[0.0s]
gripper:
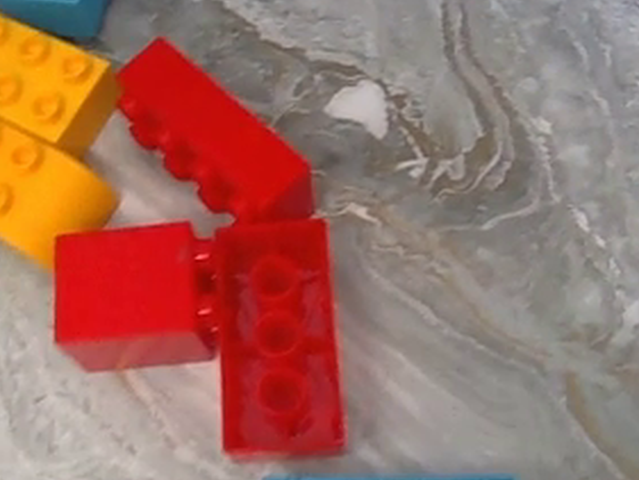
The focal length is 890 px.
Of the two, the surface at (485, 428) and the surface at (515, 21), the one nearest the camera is the surface at (485, 428).
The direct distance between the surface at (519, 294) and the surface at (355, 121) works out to 7.5 centimeters.
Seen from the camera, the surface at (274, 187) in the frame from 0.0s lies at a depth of 24.5 centimeters.
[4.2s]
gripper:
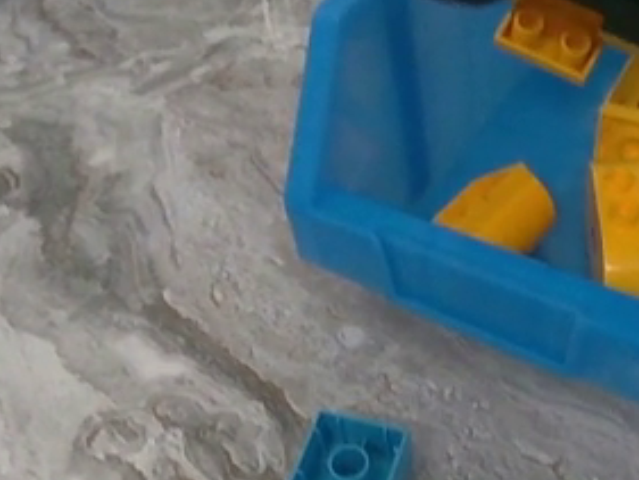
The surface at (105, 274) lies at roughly 38.6 centimeters from the camera.
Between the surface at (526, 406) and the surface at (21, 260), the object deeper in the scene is the surface at (21, 260).
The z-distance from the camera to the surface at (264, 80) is 46.5 centimeters.
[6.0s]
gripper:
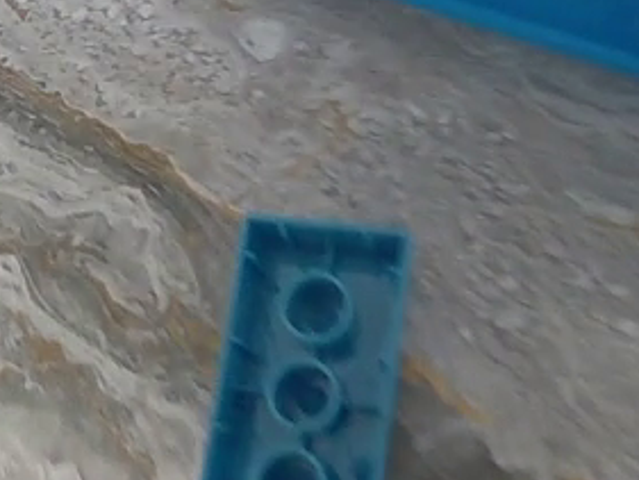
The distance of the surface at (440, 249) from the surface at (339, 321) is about 3.5 centimeters.
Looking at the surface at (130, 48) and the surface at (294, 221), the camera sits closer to the surface at (294, 221).
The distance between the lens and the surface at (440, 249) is 18.4 centimeters.
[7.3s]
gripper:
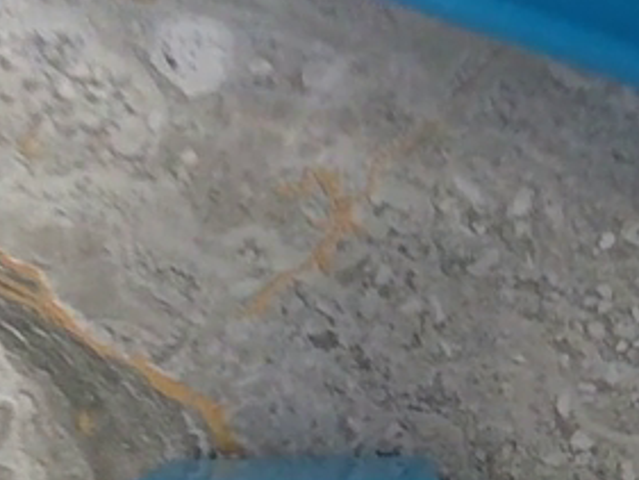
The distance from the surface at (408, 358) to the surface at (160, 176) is 3.8 centimeters.
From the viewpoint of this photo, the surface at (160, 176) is 11.2 centimeters away.
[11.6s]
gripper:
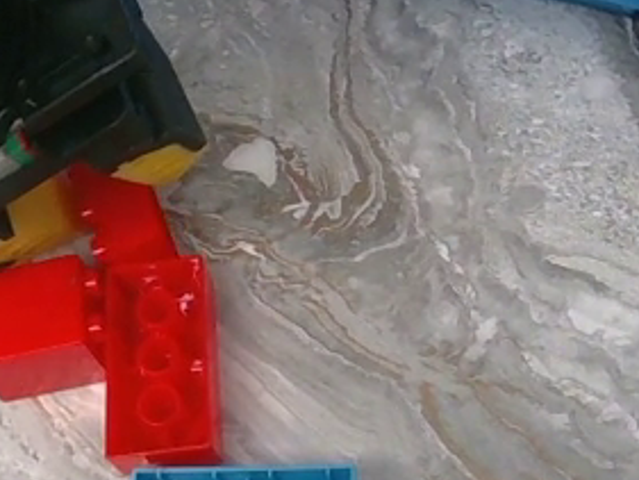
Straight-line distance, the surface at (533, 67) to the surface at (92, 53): 17.9 centimeters.
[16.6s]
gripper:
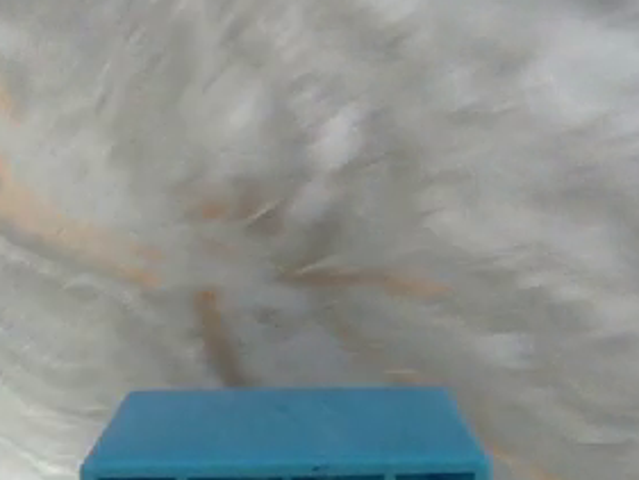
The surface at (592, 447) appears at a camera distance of 12.2 centimeters.
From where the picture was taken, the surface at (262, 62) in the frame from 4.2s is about 47.6 centimeters away.
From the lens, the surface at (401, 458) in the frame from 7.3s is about 10.1 centimeters away.
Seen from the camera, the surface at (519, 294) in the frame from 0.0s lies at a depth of 26.3 centimeters.
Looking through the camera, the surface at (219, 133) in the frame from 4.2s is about 44.1 centimeters away.
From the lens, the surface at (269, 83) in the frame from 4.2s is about 46.3 centimeters away.
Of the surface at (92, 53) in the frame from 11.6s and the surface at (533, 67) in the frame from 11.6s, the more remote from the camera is the surface at (533, 67) in the frame from 11.6s.
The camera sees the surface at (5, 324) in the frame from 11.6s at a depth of 26.6 centimeters.
